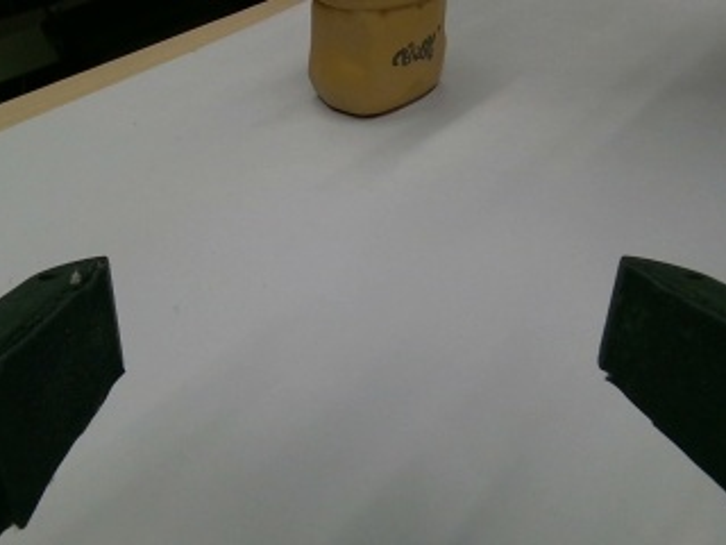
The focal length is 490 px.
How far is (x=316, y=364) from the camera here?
0.583 feet

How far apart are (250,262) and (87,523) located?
11.4 cm

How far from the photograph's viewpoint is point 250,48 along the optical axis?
382mm

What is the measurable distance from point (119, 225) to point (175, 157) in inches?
2.38

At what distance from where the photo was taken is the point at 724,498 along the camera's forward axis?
14.4cm

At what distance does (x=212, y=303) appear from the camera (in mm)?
199

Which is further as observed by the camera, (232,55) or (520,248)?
(232,55)

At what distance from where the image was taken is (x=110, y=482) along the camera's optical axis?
0.148 m

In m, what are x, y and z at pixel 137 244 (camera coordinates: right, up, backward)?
(-0.107, 0.014, -0.227)

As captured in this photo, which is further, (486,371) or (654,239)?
(654,239)

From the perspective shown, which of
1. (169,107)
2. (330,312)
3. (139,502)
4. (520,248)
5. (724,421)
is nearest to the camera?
(724,421)

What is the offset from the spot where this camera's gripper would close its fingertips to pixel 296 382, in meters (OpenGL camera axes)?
(-0.025, -0.037, -0.060)

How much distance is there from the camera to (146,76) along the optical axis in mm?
359

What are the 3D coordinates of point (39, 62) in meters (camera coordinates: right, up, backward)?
(-0.940, 0.611, -1.355)

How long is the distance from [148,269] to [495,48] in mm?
285

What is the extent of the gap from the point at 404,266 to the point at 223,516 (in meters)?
0.117

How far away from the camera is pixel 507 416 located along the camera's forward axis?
0.162 m

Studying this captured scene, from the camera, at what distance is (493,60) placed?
343 mm

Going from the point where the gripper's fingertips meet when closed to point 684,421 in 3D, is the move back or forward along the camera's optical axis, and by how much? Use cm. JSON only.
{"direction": "back", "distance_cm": 3.0}

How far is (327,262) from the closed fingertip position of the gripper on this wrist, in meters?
0.104

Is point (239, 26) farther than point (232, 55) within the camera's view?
Yes

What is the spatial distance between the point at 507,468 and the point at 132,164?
24.7 cm

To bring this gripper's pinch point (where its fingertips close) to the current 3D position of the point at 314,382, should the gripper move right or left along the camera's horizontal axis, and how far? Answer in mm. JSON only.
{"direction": "left", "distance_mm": 19}

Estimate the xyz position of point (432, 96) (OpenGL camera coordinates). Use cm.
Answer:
(4.3, 11.0, -31.2)

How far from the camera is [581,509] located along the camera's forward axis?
5.58 inches

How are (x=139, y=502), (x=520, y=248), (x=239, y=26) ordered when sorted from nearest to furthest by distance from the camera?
1. (x=139, y=502)
2. (x=520, y=248)
3. (x=239, y=26)
